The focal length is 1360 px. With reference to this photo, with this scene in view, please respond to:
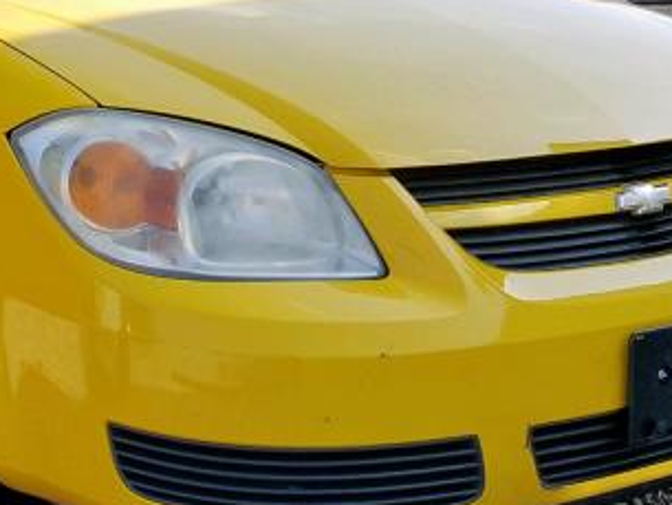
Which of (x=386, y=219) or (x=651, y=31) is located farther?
(x=651, y=31)

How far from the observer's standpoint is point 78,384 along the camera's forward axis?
1911mm

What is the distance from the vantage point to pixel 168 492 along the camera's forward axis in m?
1.93

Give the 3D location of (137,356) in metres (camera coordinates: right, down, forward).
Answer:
(-0.27, 0.14, 1.86)

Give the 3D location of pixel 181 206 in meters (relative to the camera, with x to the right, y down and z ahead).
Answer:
(-0.22, -0.07, 1.93)

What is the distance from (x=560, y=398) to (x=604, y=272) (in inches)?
8.2

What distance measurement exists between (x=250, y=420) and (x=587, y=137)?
27.2 inches

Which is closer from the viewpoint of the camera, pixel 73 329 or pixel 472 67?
pixel 73 329

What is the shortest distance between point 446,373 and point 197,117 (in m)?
0.52

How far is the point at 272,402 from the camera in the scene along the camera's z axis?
185 cm

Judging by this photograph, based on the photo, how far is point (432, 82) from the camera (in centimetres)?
216

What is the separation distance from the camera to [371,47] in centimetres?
228

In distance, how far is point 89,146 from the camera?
197 centimetres

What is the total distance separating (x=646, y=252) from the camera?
6.96 feet

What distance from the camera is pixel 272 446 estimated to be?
74.1 inches

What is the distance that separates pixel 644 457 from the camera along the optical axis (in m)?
2.13

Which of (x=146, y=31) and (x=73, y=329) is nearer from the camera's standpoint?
(x=73, y=329)

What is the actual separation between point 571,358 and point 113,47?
86 cm

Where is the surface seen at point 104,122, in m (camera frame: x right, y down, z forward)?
(-0.34, -0.19, 1.98)

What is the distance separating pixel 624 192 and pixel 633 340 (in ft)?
0.78

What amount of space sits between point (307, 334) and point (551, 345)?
14.2 inches
